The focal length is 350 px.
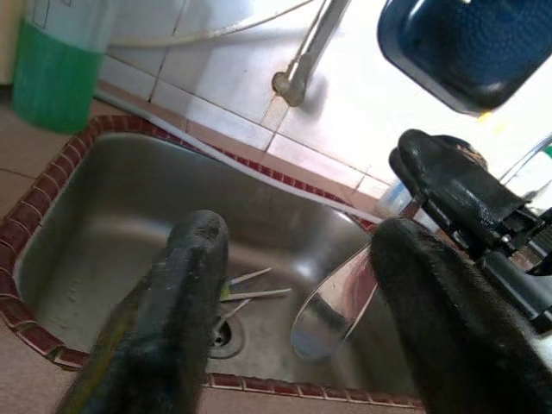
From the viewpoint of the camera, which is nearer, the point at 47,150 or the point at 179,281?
the point at 179,281

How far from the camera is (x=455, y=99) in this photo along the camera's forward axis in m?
0.557

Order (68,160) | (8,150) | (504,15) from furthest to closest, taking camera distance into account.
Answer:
1. (504,15)
2. (68,160)
3. (8,150)

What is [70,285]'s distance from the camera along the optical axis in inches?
14.04

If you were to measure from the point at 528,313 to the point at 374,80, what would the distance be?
1.566 feet

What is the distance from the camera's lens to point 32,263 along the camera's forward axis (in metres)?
0.227

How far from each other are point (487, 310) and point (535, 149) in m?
0.750

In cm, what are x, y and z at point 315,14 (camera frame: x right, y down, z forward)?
(5.0, -26.2, 46.4)

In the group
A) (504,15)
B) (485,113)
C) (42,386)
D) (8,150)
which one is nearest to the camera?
(42,386)

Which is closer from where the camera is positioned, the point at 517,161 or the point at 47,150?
the point at 47,150

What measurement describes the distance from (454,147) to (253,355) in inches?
13.84

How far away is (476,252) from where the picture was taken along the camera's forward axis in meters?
0.163

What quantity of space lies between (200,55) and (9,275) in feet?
1.228

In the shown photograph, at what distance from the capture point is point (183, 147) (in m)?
0.439

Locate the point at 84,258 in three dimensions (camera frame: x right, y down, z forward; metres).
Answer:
(-0.221, 0.058, 0.390)

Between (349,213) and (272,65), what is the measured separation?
24.9cm

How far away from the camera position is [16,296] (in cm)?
18.1

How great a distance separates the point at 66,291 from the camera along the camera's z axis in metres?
0.349

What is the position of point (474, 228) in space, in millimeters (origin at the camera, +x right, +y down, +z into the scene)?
(90, 10, 157)

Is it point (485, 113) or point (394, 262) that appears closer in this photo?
point (394, 262)

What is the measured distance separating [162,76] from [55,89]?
0.656ft

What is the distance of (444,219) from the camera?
0.171m

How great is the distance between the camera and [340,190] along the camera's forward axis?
59.3cm
